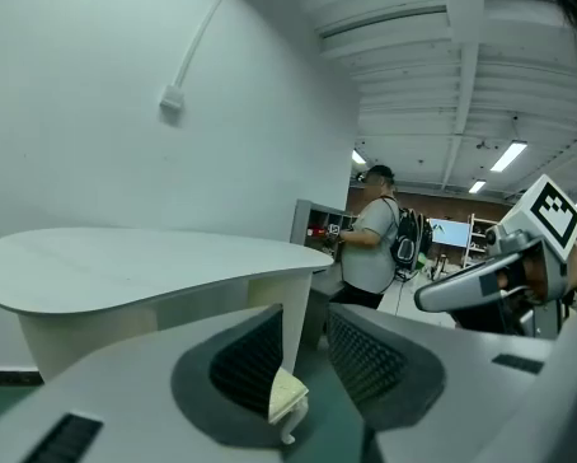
Seen from the camera, pixel (271, 266) lies at a depth of 649 mm.
Measured point to point, pixel (282, 94) and pixel (299, 300) are 1253 mm apart.
Pixel (306, 103) lies at roughly 1299 mm from the camera.
Relative to the camera, pixel (370, 113) sits at a depth of 2310 mm.
Between pixel (306, 103) and pixel (370, 113), the distance is 1611 mm.
Relative to the camera, pixel (409, 192) sits at a depth of 4377 mm.
Between pixel (282, 94) and pixel (207, 247), the one more in the foreground is pixel (207, 247).
